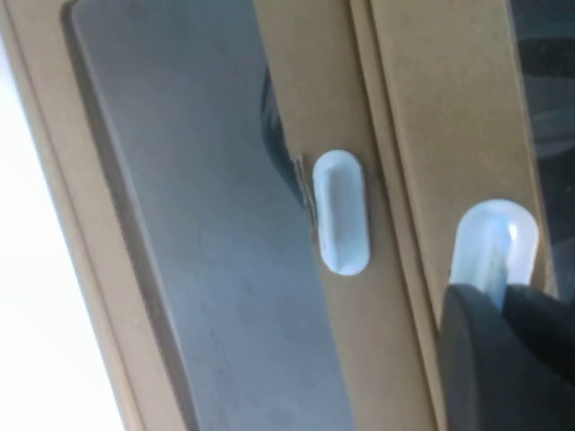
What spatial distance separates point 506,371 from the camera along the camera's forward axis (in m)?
0.079

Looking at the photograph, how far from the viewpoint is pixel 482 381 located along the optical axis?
7.9 cm

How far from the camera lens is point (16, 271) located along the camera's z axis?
0.211 m

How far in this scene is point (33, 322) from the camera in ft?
0.699

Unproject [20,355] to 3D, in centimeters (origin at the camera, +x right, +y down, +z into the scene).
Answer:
(-9.7, 5.0, 20.5)

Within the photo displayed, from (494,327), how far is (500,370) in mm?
15

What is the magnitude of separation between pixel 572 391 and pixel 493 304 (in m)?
0.030

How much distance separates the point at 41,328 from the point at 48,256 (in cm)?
2.9

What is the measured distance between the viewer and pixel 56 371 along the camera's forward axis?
21.8cm

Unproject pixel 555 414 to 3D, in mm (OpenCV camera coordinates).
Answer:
(34, 24, 67)

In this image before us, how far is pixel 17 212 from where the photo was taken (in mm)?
215

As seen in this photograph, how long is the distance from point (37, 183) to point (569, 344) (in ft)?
0.669

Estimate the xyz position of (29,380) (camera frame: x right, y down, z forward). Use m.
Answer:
(-0.095, 0.060, 0.207)

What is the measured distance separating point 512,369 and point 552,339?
1.6 cm

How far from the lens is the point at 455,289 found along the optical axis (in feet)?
0.378

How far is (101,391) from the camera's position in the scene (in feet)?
0.769

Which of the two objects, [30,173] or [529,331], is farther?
[30,173]

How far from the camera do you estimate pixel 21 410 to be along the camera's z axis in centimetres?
20.2

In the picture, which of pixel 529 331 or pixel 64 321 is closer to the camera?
pixel 529 331
